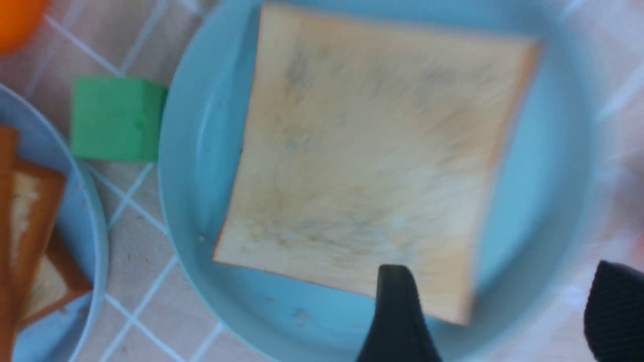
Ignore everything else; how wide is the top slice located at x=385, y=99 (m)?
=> 0.105
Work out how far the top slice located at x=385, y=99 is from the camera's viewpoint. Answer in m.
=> 0.186
